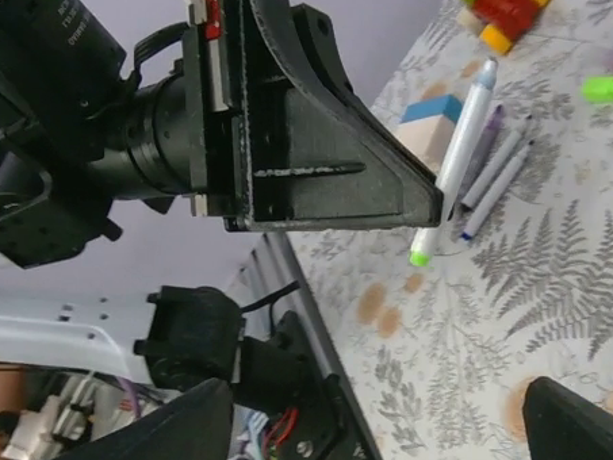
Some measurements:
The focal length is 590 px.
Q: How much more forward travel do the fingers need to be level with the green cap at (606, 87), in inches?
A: Close to 11.0 in.
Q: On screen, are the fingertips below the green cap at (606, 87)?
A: Yes.
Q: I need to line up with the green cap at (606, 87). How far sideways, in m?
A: That's 0.149 m right.
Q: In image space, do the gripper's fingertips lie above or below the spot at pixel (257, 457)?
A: The gripper's fingertips appear above the spot at pixel (257, 457) in the image.
